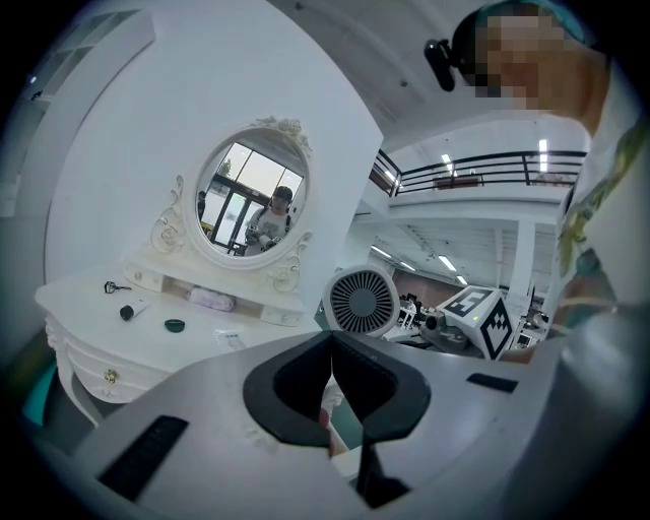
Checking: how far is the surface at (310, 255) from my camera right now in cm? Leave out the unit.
74.5
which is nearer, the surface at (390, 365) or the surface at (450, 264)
surface at (390, 365)
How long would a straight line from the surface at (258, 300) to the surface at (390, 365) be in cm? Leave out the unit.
56.5
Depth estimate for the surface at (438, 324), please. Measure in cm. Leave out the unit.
15.7
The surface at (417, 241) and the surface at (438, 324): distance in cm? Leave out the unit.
417.9
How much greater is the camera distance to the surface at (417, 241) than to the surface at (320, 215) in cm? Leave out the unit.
292.7
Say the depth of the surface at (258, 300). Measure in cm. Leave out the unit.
53.5
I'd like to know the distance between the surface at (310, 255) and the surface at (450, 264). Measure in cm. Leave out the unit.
464.1
